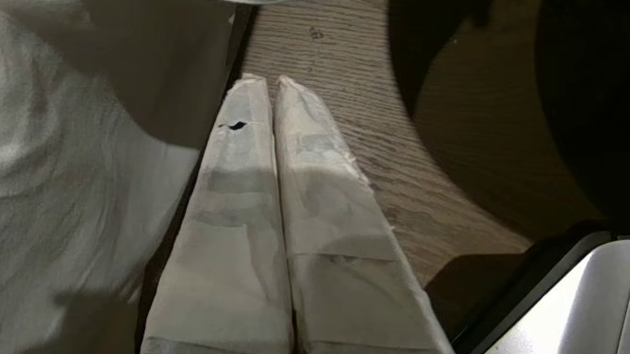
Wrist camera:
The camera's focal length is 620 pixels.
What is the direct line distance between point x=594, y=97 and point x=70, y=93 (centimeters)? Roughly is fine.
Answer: 64 cm
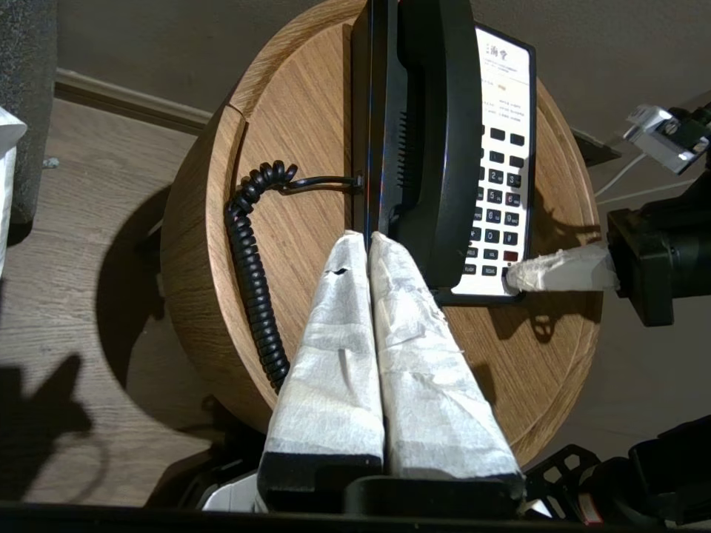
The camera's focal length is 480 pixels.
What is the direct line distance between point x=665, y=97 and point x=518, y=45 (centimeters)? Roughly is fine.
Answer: 45 cm
